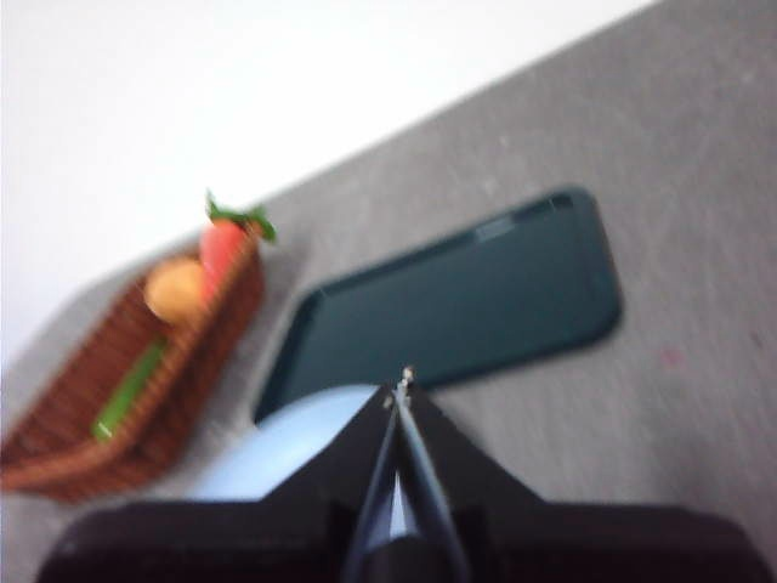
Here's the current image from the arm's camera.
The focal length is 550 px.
**Question:** What side-to-side motion aligns the claw with the wicker basket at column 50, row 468?
(A) 240 millimetres to the left
(B) 240 millimetres to the right
**Answer:** (A) 240 millimetres to the left

**Question:** What's the remaining forward stroke to the wicker basket?
(A) 612 millimetres
(B) 204 millimetres
(C) 118 millimetres
(D) 353 millimetres
**Answer:** (B) 204 millimetres

